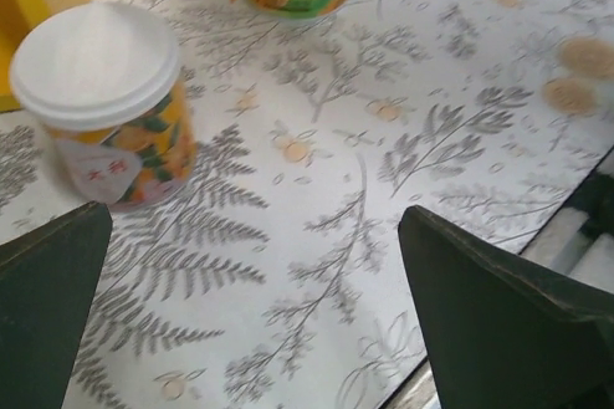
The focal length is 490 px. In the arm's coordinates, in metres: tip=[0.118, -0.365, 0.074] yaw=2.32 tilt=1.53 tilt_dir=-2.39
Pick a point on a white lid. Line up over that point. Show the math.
White lid: pixel (97, 65)
Where the gripper would land: (247, 302)
Offset right in the picture: about -0.058 m
Offset up in the picture: about 0.065 m
Picture right, in the arm's axes = (cos(yaw), sin(yaw)) = (cos(2.32), sin(2.32)) = (-0.681, 0.732)
Picture up, in the arm's axes = (-sin(yaw), cos(yaw)) = (-0.732, -0.681)
Move = offset right * picture right + offset up * picture up = -0.058 * (-0.681, 0.732) + 0.065 * (-0.732, -0.681) = (-0.008, -0.087) m
Goal = tip + move = (0.118, -0.365) + (-0.008, -0.087) = (0.110, -0.452) m
Length of the move = sqrt((-0.008)^2 + (-0.087)^2) = 0.087 m
Already lined up (within 0.02 m)? 0.087 >= 0.02, so no
